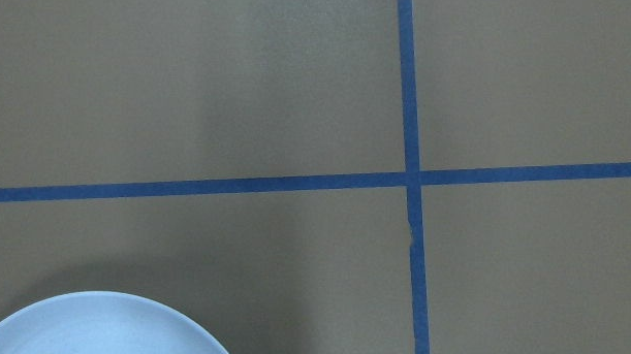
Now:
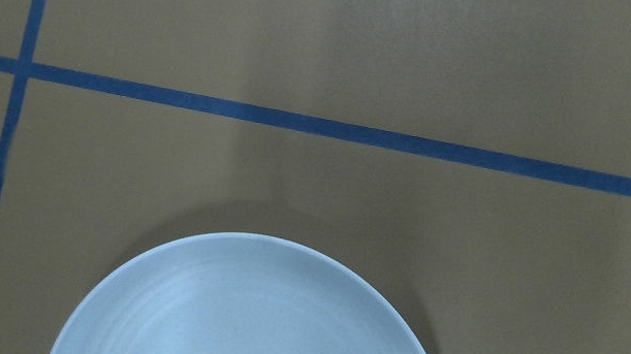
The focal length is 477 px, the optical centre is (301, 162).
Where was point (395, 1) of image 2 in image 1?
[161, 77]
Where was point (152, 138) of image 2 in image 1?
out of view
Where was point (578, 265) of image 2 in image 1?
[346, 250]
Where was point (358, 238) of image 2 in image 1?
[175, 273]
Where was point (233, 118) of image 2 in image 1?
[53, 199]
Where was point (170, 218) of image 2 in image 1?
[18, 295]
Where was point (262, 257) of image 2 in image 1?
[94, 309]
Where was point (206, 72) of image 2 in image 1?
[22, 167]
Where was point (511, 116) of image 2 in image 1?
[270, 146]
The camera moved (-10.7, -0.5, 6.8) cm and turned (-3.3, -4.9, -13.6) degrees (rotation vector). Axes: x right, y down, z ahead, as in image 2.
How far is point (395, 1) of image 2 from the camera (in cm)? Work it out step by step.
Same point in image 1: (161, 77)
Lens distortion: small
Without the rotation = (161, 77) rotated by (3.3, 4.9, 13.6) degrees = (229, 25)
Disparity in x = 229 - 395 = -166 px
Pixels from centre = 229 - 301 = -72 px
Depth = (focal length * move right - pixels from centre * move ahead) / disparity = (477 * (-10.7) - (-72) * 6.8) / (-166) = (-5103.9 - (-489.6)) / (-166) = -4614.3 / (-166) = 27.8 cm
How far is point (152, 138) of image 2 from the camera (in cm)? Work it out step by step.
Same point in image 1: out of view, so can't triangulate
Estimated depth ~ 29.3 cm
